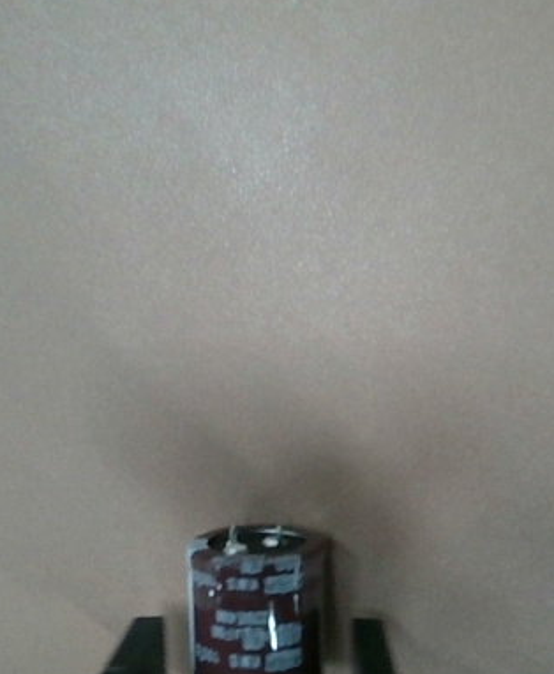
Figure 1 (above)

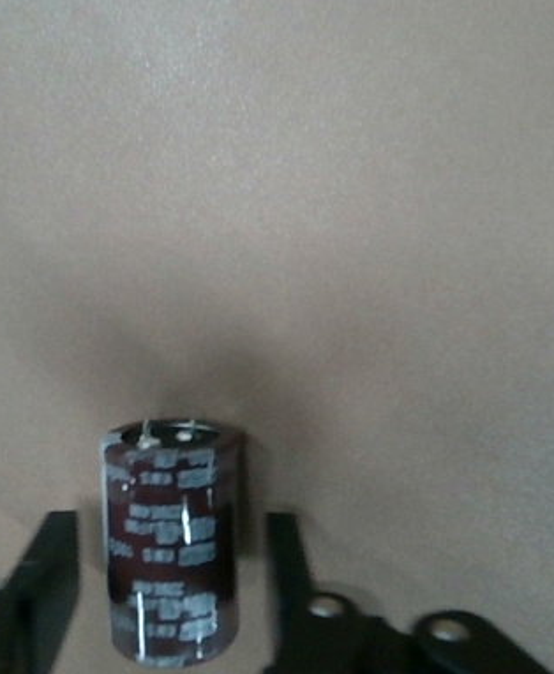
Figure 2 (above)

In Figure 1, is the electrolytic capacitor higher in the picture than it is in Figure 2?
no
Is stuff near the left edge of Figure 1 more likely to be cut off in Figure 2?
yes
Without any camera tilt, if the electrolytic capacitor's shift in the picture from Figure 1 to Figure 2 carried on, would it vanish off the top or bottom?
top
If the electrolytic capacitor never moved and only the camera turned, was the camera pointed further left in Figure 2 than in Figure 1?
no
